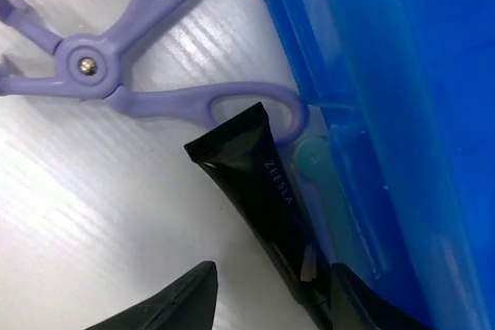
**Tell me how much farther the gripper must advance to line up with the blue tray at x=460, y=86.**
About 0.054 m

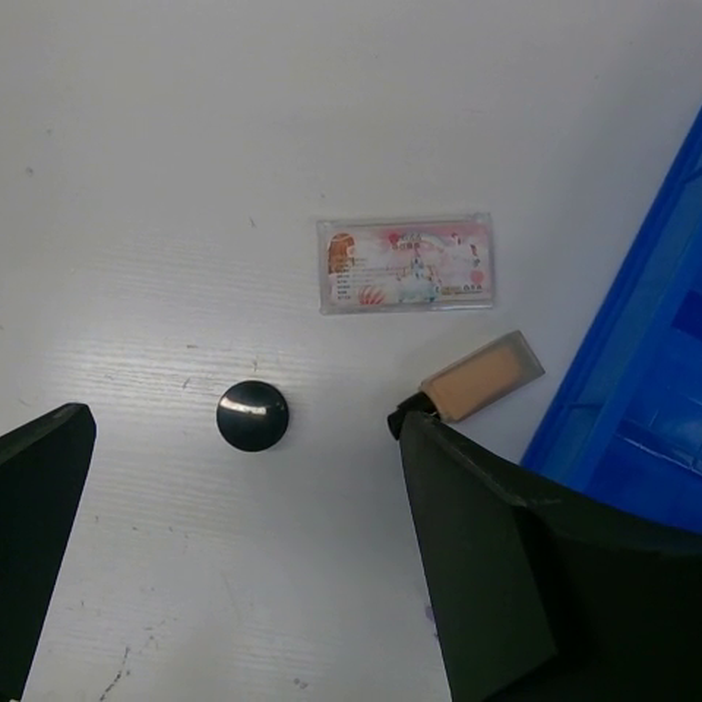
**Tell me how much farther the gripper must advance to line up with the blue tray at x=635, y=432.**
About 0.116 m

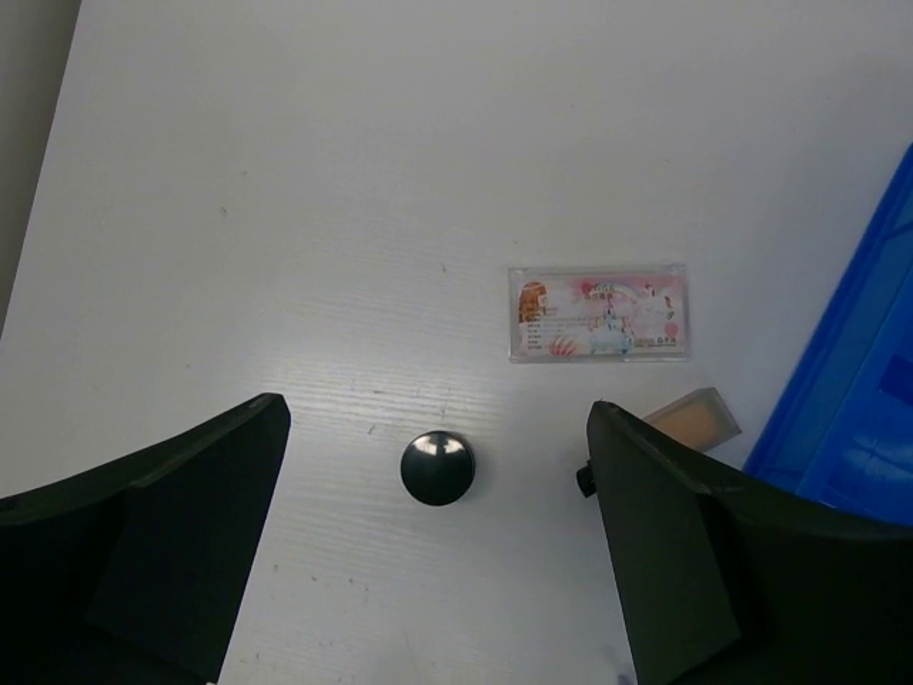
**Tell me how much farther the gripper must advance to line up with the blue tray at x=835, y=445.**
About 0.057 m

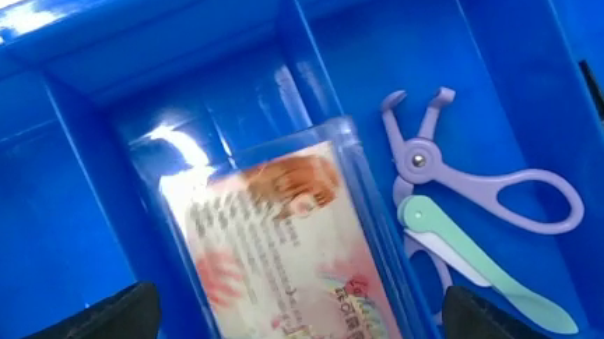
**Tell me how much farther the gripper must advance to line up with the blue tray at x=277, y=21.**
About 0.114 m

